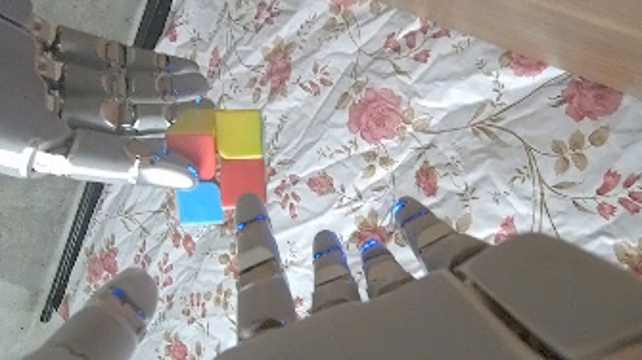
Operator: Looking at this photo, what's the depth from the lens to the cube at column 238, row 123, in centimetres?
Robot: Measured from the camera, the cube at column 238, row 123 is 23.4 centimetres away.
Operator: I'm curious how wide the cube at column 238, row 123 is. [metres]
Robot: For the cube at column 238, row 123, the width is 0.025 metres.
